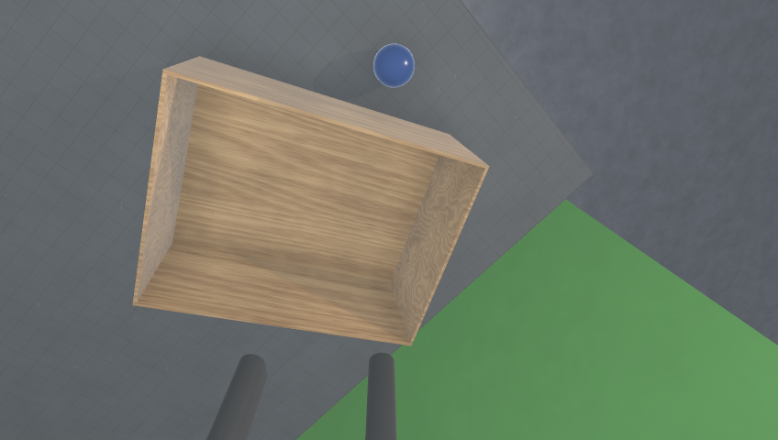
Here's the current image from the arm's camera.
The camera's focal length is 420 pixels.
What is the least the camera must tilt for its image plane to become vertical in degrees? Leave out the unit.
63
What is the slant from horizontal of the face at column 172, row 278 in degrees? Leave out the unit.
90
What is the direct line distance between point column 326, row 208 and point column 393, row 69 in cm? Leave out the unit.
17
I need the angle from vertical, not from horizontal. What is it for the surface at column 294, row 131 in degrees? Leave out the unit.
90
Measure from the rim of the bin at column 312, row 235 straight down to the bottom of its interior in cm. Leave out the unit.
11
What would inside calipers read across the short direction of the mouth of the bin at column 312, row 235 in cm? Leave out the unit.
19
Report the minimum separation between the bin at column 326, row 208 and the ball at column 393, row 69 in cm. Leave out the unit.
3
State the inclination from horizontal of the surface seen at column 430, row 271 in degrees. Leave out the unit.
90
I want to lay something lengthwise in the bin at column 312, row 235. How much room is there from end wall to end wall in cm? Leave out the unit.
25
